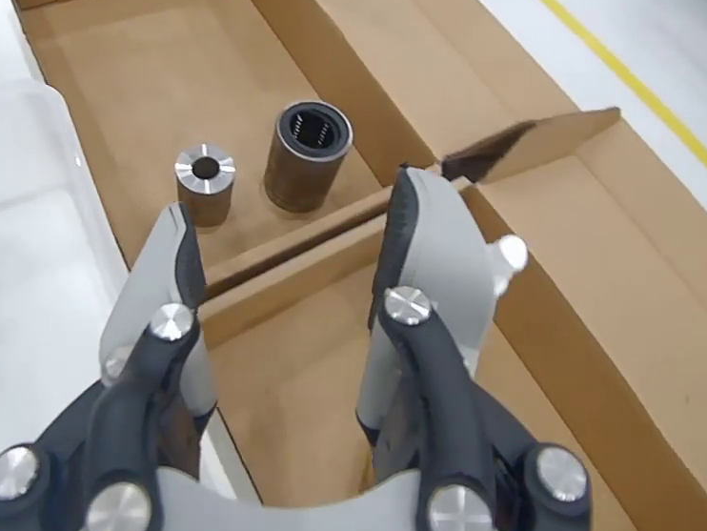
Prompt: What's your best estimate of how long the dark cylinder seen at (290,173) is? Measure in cm.
Response: 8.3 cm

Prompt: camera to the dark cylinder seen at (290,173) distance pls
Measure in cm.
Response: 31.1 cm

Prompt: What width must the gripper clear to close on the dark cylinder seen at (290,173)? Measure in cm.
Response: 4.8 cm

